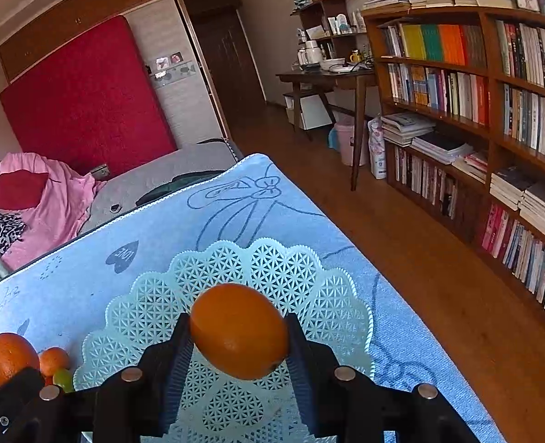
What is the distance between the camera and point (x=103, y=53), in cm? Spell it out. Two hundred seventeen centimetres.
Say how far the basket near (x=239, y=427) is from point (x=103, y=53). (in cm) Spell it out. Three hundred twenty-seven centimetres.
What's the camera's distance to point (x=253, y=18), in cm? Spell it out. Three hundred seventy-five centimetres.
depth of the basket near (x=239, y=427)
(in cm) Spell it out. Sixteen centimetres.
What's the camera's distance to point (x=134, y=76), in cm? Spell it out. Two hundred forty centimetres.
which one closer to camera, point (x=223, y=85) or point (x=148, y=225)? Point (x=148, y=225).
